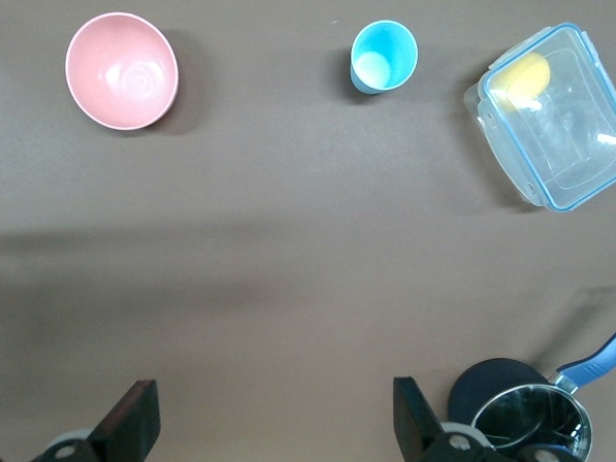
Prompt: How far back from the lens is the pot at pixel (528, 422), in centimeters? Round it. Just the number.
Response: 57

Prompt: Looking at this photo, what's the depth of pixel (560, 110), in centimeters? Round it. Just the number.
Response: 50

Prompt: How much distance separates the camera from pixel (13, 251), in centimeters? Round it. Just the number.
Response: 55

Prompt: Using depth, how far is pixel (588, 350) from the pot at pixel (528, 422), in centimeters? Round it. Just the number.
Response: 15

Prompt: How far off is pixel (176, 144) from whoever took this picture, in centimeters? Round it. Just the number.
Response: 54

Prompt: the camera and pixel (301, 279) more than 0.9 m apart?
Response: no

